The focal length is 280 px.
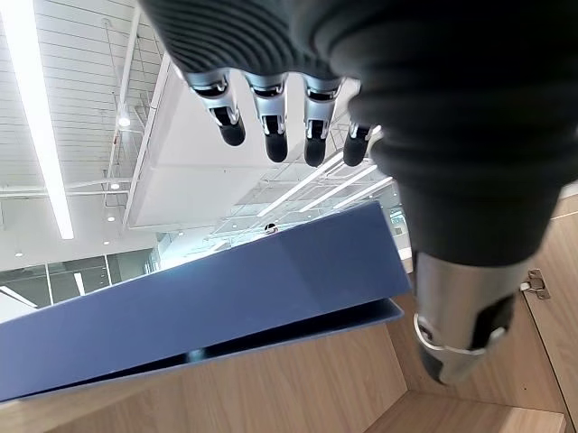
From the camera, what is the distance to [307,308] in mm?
105

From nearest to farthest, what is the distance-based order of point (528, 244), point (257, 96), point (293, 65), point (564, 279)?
point (528, 244), point (293, 65), point (257, 96), point (564, 279)

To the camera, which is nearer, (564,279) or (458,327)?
(458,327)

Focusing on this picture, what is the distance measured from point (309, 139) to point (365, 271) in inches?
4.12

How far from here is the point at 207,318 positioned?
11.1 cm

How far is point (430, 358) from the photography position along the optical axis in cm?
8.8

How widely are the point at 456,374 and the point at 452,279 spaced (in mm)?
38

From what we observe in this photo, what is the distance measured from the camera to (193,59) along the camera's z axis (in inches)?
3.25

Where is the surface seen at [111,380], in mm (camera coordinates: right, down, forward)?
(-78, 64, 120)

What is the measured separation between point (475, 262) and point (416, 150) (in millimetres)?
30

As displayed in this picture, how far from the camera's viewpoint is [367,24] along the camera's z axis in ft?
0.18

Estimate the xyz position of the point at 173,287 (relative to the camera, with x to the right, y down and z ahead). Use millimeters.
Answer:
(-49, 23, 114)

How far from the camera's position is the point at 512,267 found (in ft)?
0.21

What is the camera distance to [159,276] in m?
0.12

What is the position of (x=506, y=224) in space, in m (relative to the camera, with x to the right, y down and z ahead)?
(0.043, -0.001, 0.058)

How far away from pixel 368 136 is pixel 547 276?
1.893 feet

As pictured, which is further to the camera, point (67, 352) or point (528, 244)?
point (67, 352)

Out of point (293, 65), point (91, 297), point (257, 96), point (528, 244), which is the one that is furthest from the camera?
point (257, 96)

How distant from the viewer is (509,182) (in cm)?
5.3

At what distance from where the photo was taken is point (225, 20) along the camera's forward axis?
0.07 metres

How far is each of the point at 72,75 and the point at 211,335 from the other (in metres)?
2.57

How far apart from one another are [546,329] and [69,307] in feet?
2.30

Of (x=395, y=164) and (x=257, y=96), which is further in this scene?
(x=257, y=96)
